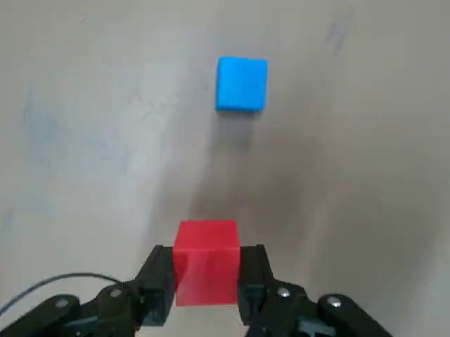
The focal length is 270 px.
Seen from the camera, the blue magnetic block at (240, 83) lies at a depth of 195 millimetres.
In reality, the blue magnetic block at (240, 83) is 37 millimetres wide.
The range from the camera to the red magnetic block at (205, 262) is 127 millimetres.
